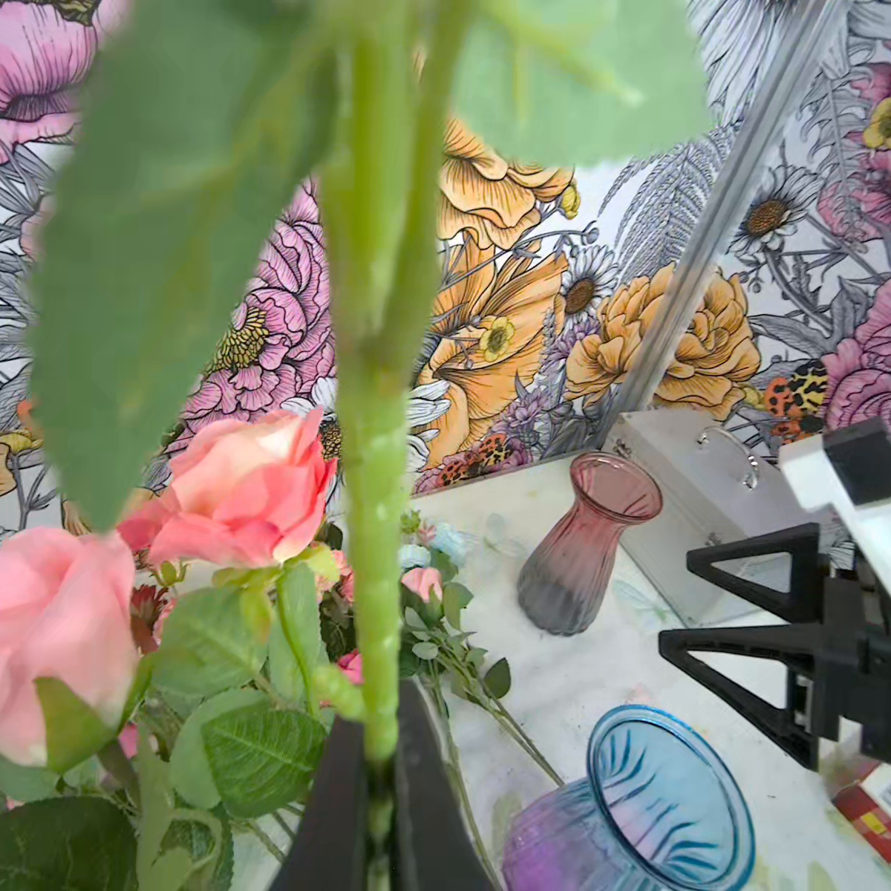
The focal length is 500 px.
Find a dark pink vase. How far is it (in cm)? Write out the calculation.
Position in the image: (566, 573)
Edge pixels: (548, 631), (628, 461)
Apparent size = sqrt((628 - 548)**2 + (631 - 461)**2) = 188 px
Real size ~ 22.6 cm
Depth = focal length * real size / apparent size = 500 * 22.6 / 188 = 60.1 cm
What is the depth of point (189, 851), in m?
0.16
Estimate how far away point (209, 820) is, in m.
0.16
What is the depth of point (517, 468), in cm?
93.1
